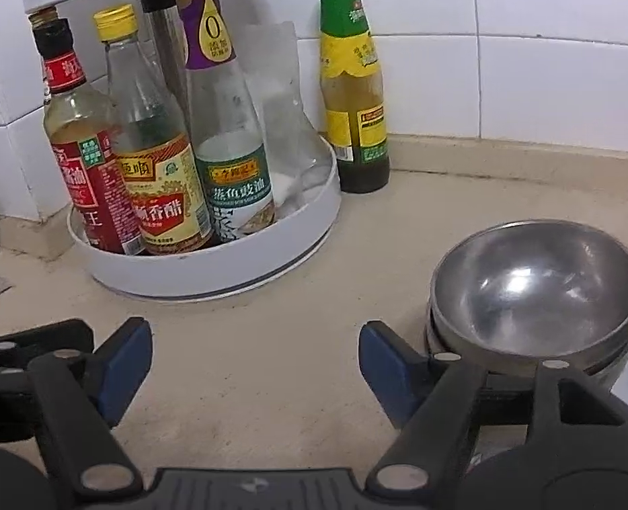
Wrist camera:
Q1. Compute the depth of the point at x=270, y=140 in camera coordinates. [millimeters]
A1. 484 mm.

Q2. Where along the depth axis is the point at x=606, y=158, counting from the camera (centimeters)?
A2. 50.4 cm.

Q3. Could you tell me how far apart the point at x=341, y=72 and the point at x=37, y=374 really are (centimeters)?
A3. 47.0 cm.

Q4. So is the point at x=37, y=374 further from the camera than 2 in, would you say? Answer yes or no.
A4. Yes.

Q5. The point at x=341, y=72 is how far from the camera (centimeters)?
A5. 49.4 cm.

